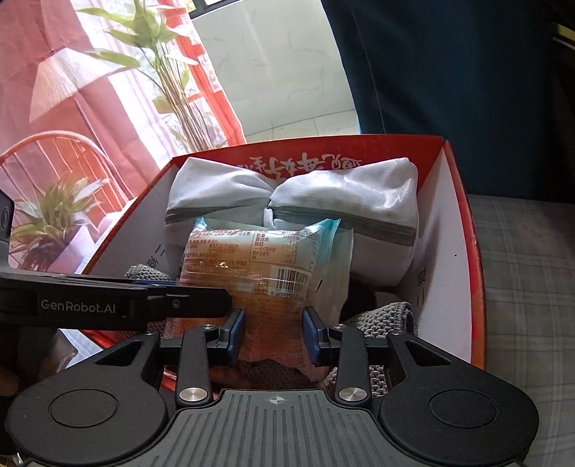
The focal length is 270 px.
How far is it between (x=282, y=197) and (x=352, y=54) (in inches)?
8.32

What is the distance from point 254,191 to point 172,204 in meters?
0.08

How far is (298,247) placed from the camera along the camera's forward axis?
0.17 m

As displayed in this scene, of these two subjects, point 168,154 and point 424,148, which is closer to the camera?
point 424,148

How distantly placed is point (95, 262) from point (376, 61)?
0.38 m

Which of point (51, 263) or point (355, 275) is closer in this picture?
point (355, 275)

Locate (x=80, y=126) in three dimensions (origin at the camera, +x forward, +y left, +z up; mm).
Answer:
(436, 453, 250)

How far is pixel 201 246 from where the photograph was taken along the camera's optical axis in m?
0.18

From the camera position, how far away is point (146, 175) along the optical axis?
640 mm

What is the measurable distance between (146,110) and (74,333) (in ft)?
1.87

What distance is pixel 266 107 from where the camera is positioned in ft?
6.06

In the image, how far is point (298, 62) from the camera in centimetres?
158.8

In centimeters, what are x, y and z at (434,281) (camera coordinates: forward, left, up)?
(15.6, -9.6, -2.9)

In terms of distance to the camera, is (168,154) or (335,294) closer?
(335,294)

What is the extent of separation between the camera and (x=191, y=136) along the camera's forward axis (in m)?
0.77

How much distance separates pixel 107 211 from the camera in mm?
540

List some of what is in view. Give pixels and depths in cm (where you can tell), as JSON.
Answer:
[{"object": "grey knitted cloth", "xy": [381, 317], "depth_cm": 14.3}, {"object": "white mesh zip bag", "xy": [323, 194]}, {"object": "pink curtain", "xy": [87, 89], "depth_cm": 42.7}, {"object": "packaged bread", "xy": [250, 266], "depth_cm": 16.6}]

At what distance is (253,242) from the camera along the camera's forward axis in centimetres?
17.3
